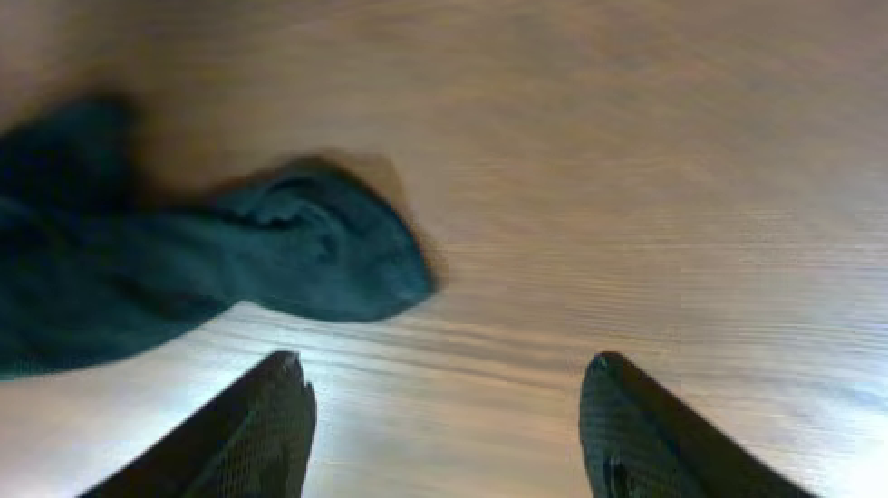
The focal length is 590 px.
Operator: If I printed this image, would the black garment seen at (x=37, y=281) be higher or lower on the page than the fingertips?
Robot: Higher
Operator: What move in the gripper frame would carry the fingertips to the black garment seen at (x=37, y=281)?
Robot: 24.8 centimeters left, then 9.7 centimeters down, then 23.8 centimeters forward
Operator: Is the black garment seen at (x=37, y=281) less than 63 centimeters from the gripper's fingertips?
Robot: Yes
